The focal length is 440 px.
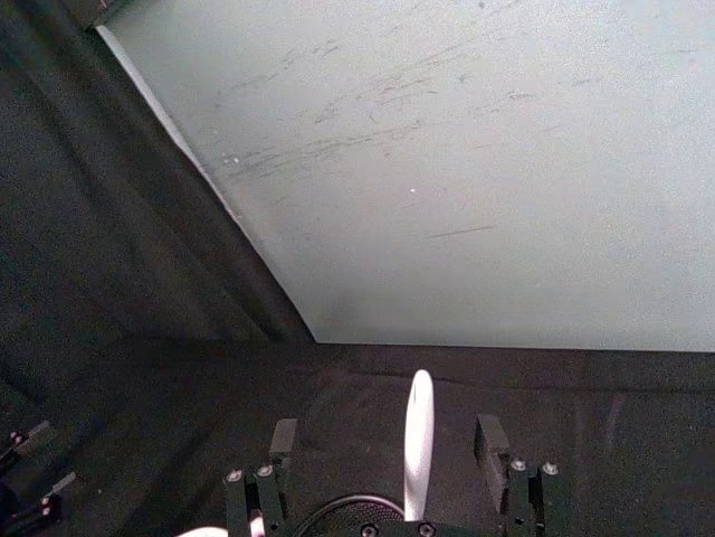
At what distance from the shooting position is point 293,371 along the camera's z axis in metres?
0.527

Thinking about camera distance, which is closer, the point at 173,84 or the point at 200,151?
the point at 173,84

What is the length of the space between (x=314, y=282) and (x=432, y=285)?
0.277 m

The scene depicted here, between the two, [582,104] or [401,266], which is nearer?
[582,104]

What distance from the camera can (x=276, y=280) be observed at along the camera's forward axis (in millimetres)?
1008

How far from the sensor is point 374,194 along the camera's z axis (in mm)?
749

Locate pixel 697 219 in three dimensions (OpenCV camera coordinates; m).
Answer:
(0.437, -0.063, 0.559)

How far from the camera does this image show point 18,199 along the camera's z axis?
742mm

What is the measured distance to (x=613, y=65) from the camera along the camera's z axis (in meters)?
0.492

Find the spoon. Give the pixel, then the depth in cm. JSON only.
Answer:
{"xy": [419, 435], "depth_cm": 16.8}

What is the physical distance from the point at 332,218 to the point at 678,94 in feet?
1.768

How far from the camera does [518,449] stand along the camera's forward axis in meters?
0.333

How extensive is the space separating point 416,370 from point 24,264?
0.724 m

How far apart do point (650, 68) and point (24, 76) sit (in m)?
0.916

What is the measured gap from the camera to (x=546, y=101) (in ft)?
1.786

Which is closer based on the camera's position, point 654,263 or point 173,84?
point 654,263

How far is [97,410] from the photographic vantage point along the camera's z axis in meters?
0.676

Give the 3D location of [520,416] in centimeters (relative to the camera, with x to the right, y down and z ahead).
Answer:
(13.1, 11.8, 35.1)
